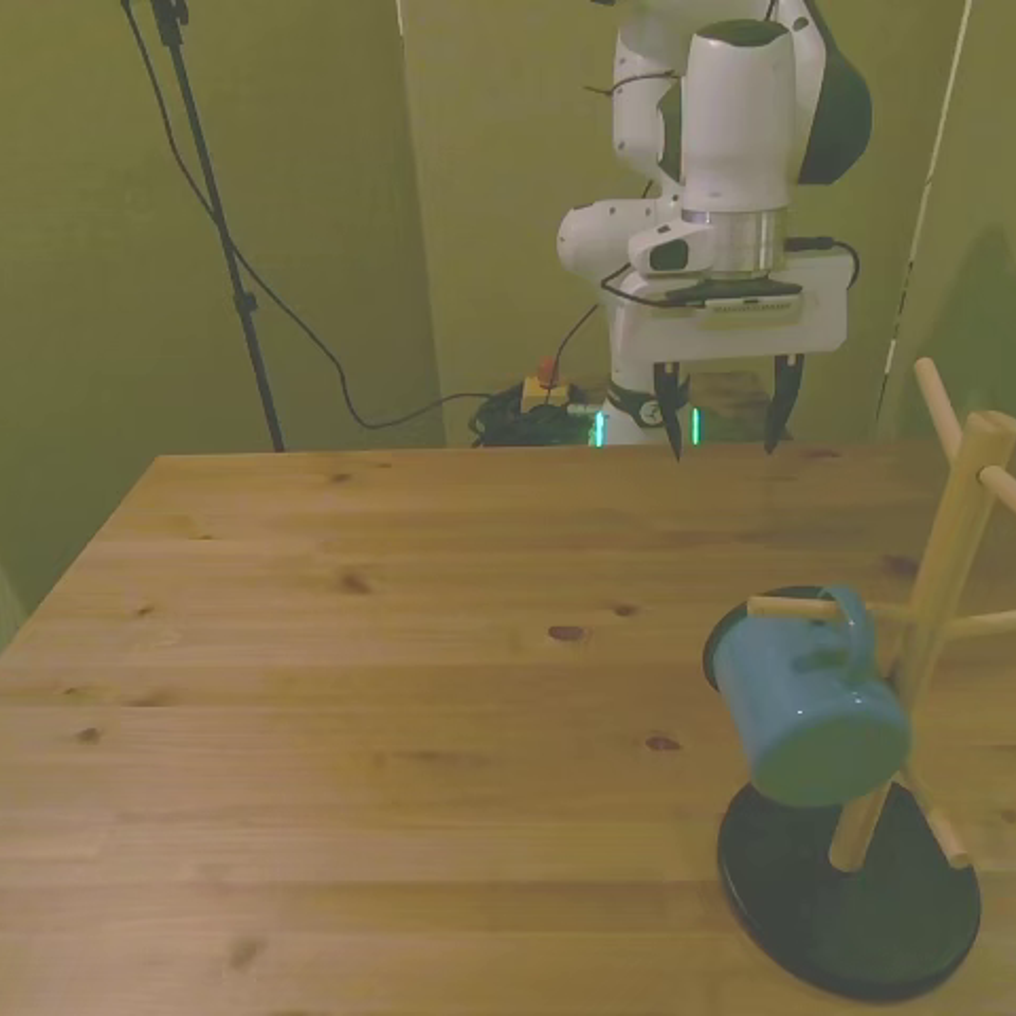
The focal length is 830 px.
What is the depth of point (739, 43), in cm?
59.7
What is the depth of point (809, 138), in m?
0.691
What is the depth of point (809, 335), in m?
0.709
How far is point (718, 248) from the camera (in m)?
0.655
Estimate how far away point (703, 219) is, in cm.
65.4
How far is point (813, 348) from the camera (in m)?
0.715
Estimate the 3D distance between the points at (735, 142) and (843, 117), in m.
0.132
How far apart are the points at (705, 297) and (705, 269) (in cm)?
3.6
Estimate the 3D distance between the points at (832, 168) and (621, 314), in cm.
22.2
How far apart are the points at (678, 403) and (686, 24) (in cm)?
39.4
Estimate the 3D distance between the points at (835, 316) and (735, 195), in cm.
14.2
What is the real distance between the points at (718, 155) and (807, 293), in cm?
14.2
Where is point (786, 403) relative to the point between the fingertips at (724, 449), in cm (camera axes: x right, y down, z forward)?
4.7, -4.0, -3.3
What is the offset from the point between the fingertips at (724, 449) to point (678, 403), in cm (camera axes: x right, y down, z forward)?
-5.0, -4.0, -3.2
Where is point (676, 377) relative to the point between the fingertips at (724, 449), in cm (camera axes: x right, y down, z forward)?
-5.3, -6.1, -4.3
